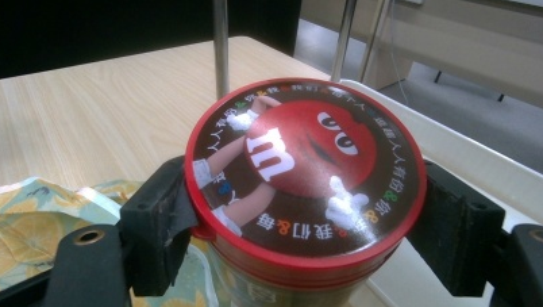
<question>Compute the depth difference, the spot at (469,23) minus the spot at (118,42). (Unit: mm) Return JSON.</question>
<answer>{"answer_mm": 441}</answer>
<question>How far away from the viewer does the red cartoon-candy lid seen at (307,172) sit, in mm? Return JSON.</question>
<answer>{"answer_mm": 78}</answer>
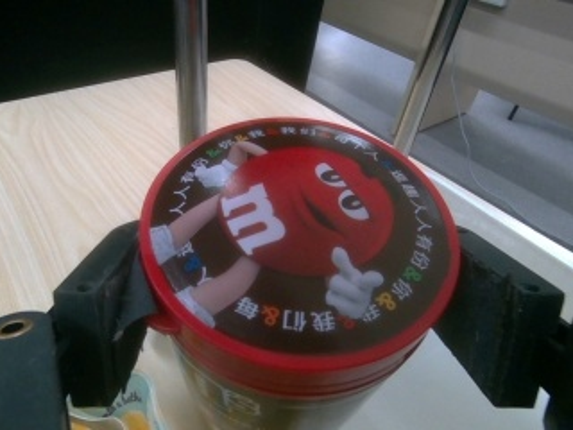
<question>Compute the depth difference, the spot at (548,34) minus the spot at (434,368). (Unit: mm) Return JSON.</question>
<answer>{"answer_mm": 1053}</answer>
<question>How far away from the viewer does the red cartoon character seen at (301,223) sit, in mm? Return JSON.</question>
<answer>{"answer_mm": 81}</answer>
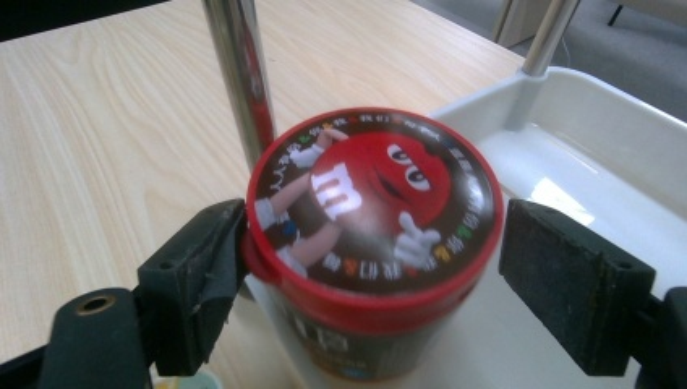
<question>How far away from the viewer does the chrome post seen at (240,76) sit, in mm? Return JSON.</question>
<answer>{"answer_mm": 92}</answer>
